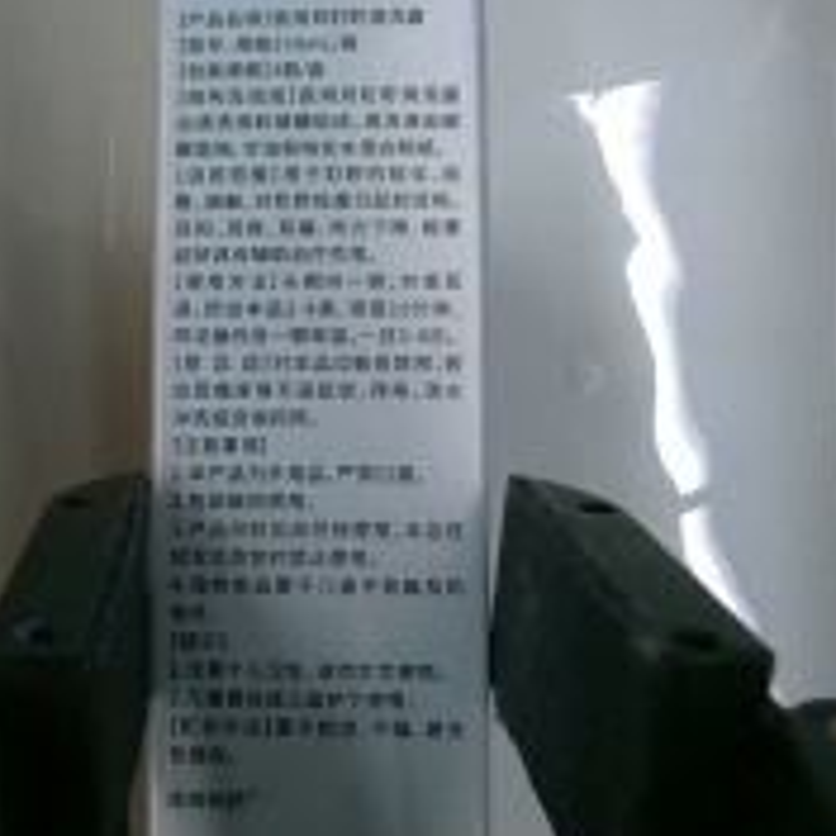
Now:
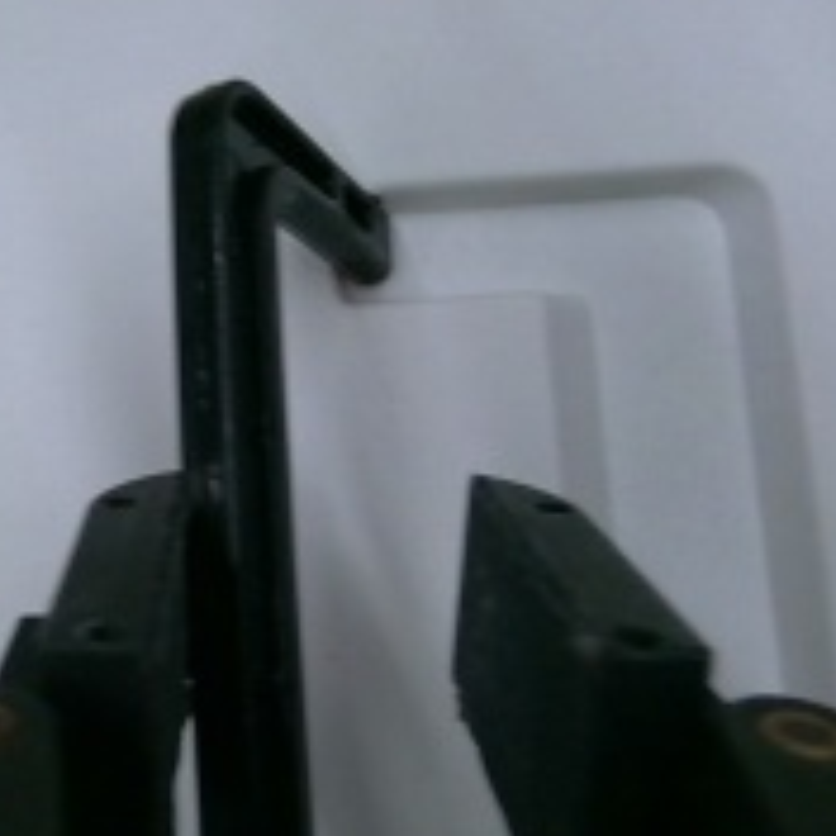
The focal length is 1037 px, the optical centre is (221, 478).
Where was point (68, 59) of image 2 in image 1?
out of view
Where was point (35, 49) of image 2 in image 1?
out of view
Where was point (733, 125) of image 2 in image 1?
out of view
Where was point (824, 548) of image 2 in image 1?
out of view
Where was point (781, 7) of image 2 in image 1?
out of view
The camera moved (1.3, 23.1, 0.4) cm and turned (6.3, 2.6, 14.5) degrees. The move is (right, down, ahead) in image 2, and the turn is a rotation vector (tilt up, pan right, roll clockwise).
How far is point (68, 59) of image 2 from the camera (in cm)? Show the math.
Same point in image 1: out of view, so can't triangulate
Estimated depth ≈ 14.7 cm
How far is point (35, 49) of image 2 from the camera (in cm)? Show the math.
Same point in image 1: out of view, so can't triangulate
Estimated depth ≈ 14.7 cm
